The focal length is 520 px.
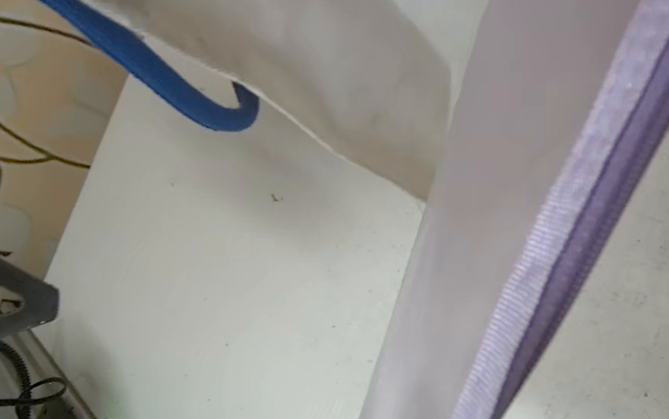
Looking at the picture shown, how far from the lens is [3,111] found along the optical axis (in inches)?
29.33

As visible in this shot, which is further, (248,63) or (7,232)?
(7,232)

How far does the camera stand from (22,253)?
79.5 cm

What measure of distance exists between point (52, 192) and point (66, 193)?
0.052 ft

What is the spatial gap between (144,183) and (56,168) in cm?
25.4

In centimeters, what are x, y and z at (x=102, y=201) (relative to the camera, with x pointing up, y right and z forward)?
(0.3, -25.2, 65.6)

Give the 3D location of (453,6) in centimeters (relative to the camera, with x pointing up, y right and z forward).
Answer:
(9.0, 6.0, 25.4)

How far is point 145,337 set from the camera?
0.53 meters

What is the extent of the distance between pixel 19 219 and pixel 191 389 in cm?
44.9

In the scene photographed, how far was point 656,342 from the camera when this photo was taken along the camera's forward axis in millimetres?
230

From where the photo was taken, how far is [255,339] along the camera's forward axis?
42.2 centimetres

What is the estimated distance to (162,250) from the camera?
1.798 ft

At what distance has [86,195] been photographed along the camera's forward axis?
69.5 cm

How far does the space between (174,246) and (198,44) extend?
13.88 inches

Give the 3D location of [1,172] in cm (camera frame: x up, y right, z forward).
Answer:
(3.6, -40.6, 75.9)

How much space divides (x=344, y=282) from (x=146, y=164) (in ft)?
1.06

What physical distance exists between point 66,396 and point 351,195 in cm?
41.5

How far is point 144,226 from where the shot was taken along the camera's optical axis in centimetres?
58.4

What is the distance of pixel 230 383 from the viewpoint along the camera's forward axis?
1.403 ft
